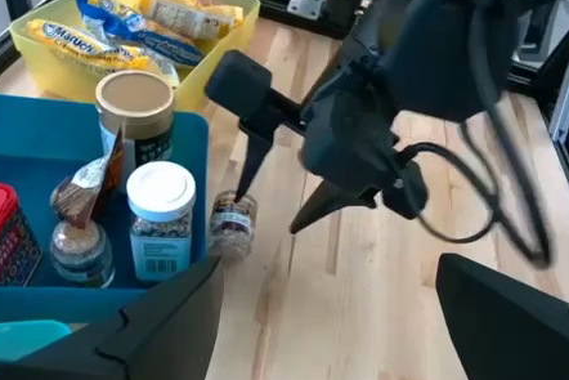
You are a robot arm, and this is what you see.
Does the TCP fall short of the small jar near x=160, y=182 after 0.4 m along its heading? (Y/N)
N.
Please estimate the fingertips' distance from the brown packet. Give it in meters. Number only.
0.258
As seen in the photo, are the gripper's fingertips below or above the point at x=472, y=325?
Above.
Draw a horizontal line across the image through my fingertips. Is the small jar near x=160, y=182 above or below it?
Above.
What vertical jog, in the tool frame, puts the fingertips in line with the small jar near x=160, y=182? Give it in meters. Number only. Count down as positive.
+0.031
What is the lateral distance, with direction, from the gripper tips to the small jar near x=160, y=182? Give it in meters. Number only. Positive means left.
+0.102
